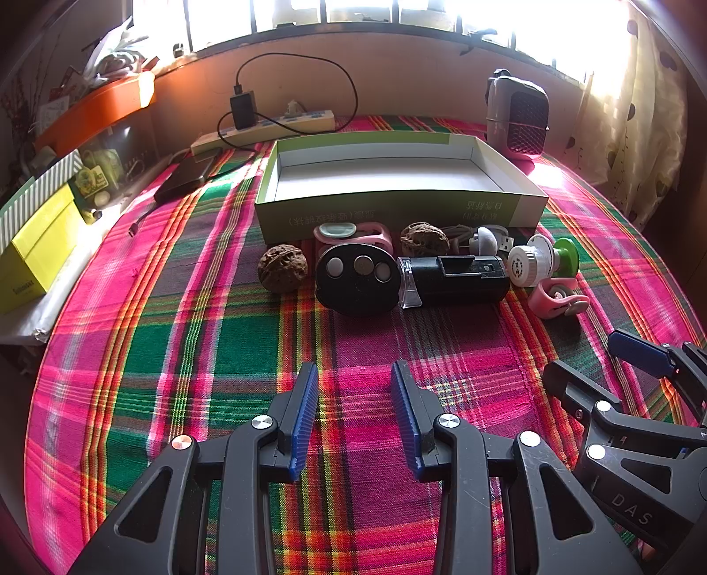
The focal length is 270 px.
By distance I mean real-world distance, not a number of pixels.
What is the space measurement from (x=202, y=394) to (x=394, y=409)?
97 millimetres

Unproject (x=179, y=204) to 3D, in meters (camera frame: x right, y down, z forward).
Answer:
(-0.197, -0.109, 0.250)

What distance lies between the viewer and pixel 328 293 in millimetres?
141

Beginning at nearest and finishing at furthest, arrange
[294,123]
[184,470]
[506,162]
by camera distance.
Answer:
[184,470] < [506,162] < [294,123]

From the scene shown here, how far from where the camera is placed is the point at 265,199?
0.631 ft

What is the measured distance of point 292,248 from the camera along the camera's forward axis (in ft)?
0.512

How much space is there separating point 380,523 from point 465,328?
108 mm

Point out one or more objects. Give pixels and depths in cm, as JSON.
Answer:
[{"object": "pink clip", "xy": [354, 232], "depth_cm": 16.2}, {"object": "white-and-green spool", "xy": [541, 261], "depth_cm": 14.0}, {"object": "small heater", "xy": [517, 117], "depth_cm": 26.3}, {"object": "open green box", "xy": [398, 208], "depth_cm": 17.8}, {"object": "plaid cloth", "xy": [221, 354], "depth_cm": 13.6}, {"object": "black oval case", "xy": [356, 279], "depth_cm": 14.1}]

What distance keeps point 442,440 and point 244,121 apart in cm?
50.2

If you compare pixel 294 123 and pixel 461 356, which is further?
pixel 294 123

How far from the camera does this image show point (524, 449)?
59 mm

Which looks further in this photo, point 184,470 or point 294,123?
point 294,123

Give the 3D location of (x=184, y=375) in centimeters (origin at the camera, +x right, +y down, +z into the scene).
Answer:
(-9.5, 4.2, 12.8)

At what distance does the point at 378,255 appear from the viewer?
148 mm

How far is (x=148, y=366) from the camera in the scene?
0.129 m

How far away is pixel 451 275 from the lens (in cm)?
13.7

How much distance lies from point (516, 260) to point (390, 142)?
0.202 meters

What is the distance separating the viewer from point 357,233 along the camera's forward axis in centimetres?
16.6
